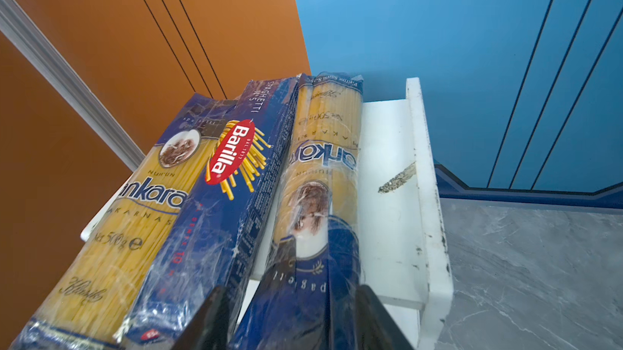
<question>from the fingertips, is the long yellow spaghetti bag at (80, 314) under 0.4 m away</question>
<answer>Yes</answer>
